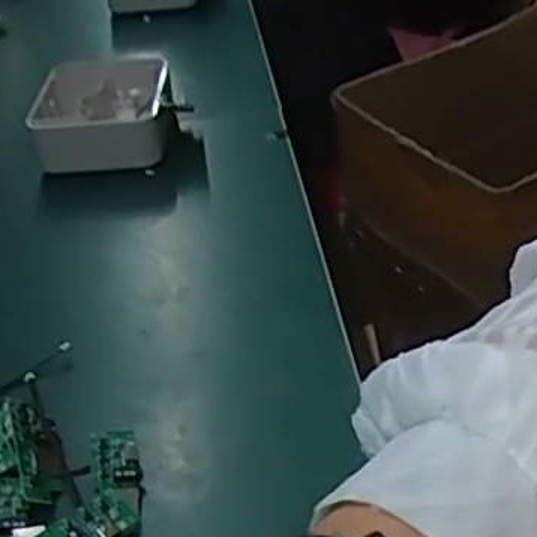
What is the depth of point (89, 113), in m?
0.673
